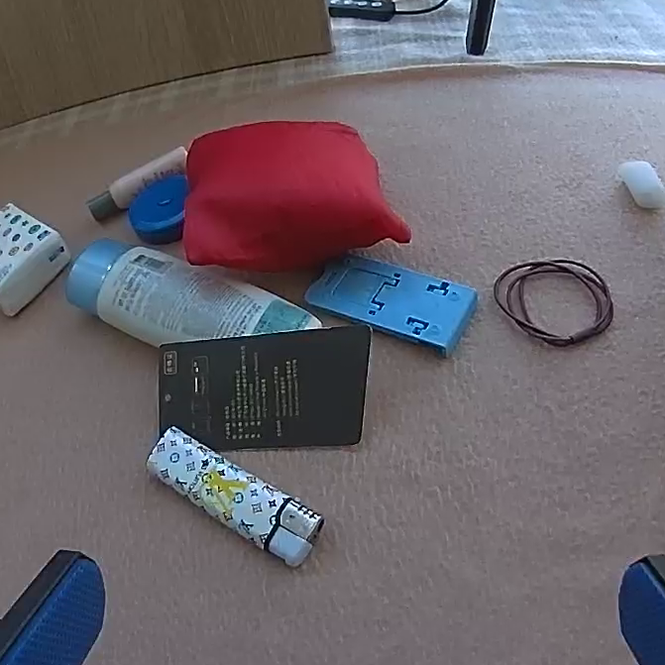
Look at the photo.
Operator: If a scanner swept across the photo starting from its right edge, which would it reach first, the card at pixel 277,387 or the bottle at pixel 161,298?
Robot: the card
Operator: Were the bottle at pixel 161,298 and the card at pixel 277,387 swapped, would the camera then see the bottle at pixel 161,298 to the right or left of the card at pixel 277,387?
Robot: right
